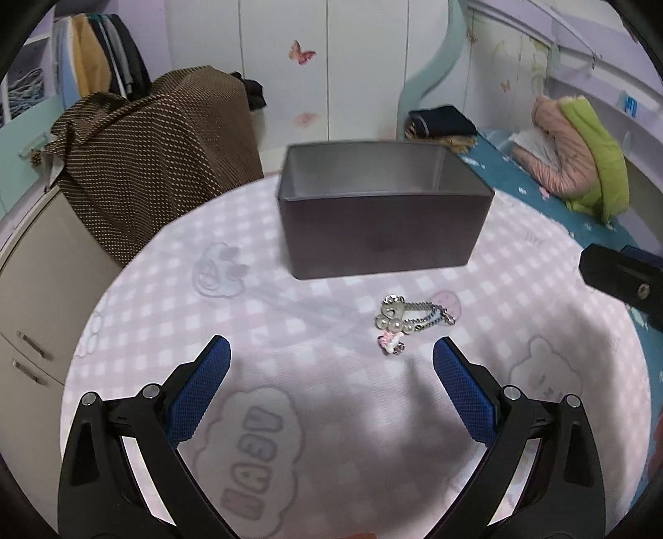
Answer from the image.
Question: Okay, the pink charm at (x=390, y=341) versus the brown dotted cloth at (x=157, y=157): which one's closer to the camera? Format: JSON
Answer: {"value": "pink charm"}

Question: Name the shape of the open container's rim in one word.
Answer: Rectangular

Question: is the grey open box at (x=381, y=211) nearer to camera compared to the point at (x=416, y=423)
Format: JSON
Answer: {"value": false}

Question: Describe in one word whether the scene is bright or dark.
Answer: Bright

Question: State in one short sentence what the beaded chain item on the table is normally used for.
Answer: It is normally worn or attached to something as decoration.

